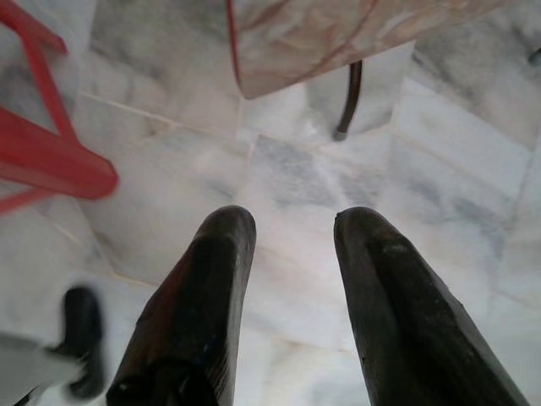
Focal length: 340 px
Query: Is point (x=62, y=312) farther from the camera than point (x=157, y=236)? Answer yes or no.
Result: no
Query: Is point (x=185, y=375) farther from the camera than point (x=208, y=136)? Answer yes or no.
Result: no
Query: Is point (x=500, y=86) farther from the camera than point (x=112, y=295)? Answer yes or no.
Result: yes
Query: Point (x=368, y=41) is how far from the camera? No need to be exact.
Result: around 384 millimeters
